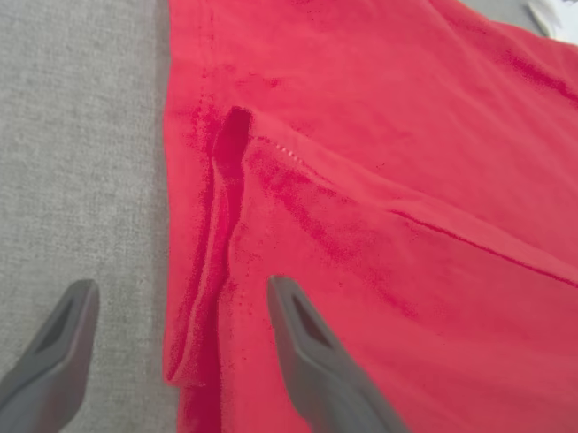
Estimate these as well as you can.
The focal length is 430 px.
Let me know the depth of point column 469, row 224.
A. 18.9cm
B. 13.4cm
A
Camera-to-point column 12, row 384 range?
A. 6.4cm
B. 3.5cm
A
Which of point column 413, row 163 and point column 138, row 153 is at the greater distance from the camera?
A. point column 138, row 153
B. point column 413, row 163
B
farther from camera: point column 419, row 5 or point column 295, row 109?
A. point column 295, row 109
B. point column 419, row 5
B
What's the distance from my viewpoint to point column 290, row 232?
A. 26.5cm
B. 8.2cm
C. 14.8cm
C
